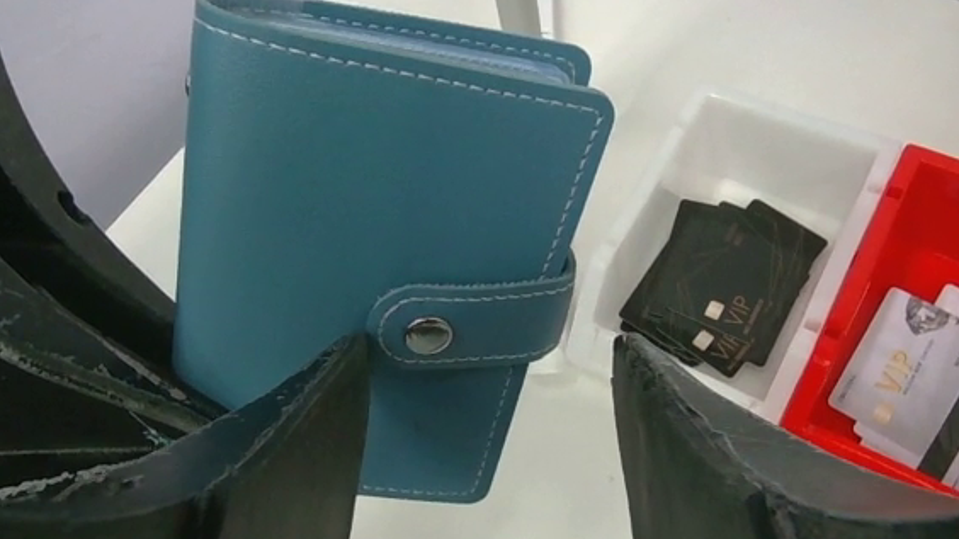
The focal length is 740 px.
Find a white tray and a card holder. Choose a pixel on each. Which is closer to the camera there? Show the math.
White tray: at (747, 150), depth ≈ 45.9 cm
Card holder: at (397, 141), depth ≈ 12.8 cm
Comparison: 12.8 < 45.9
Closer: card holder
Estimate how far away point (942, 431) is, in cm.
39.1
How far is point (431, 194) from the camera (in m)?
0.133
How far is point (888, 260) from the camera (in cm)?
41.1
